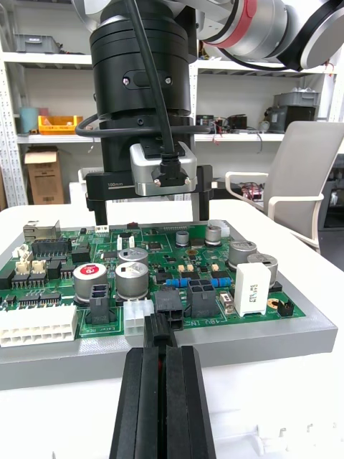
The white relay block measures 18 mm across.
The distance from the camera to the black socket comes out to 147 mm.
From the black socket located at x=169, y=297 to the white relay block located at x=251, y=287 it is 44 mm.
